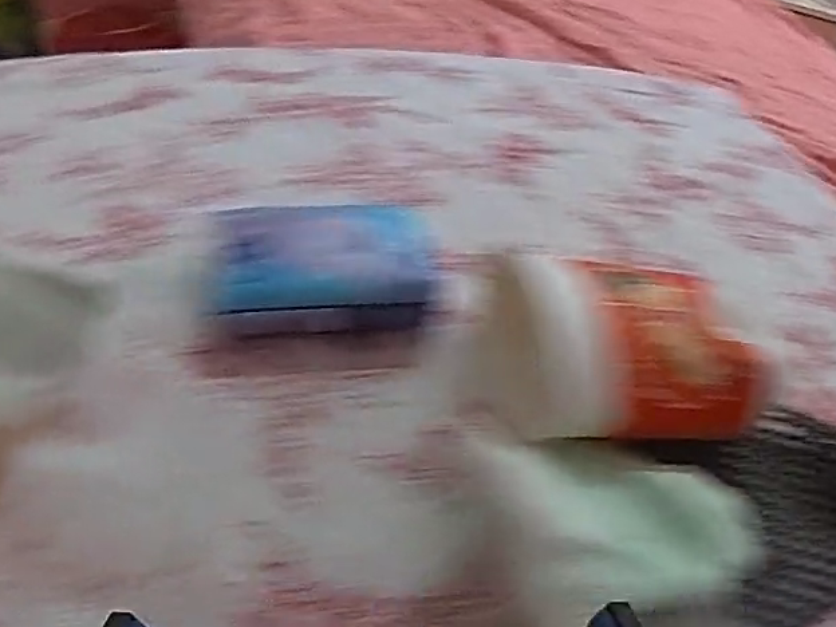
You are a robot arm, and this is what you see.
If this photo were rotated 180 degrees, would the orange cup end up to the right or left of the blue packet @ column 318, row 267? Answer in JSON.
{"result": "left"}

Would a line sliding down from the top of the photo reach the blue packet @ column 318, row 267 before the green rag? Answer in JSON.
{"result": "yes"}

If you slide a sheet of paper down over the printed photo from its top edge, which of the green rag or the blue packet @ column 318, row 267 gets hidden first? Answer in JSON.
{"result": "the blue packet"}

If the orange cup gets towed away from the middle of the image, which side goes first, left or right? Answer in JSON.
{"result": "right"}

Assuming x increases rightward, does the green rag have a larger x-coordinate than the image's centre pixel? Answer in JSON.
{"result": "yes"}

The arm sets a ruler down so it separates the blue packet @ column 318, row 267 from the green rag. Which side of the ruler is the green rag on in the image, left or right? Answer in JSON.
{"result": "right"}

